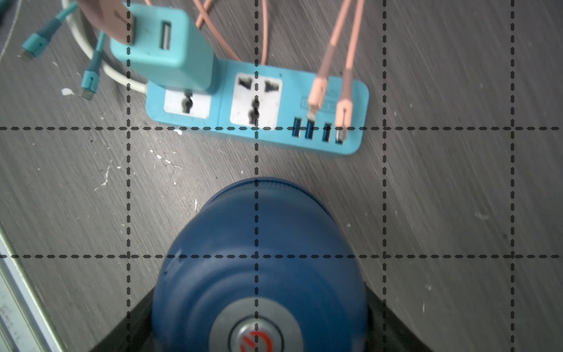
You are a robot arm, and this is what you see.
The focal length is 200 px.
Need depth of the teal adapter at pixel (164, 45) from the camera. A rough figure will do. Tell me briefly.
10 cm or so.
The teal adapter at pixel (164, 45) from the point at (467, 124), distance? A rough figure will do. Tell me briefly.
Close to 23 cm.
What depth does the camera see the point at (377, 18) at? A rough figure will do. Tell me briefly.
Somewhere near 17 cm.
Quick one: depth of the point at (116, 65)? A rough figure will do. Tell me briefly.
Around 18 cm.
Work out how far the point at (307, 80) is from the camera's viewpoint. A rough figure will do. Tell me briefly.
Depth: 14 cm.
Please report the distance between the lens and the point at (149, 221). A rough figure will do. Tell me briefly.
Close to 18 cm.
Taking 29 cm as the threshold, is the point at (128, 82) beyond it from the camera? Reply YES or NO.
NO.
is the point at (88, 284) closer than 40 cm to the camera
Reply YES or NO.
YES.
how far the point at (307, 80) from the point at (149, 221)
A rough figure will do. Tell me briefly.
Just about 18 cm.
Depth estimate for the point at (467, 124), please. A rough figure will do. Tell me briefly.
About 17 cm.
